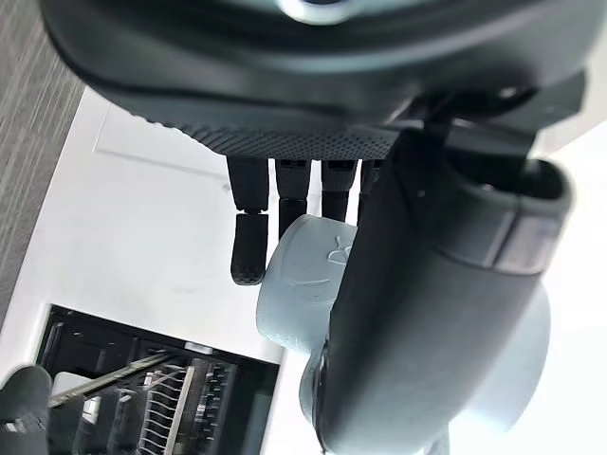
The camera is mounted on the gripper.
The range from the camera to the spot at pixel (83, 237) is seventy-six centimetres.
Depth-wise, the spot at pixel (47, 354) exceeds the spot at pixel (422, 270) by sixty-seven centimetres.
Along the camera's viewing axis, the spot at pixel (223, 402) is sixty-seven centimetres out.
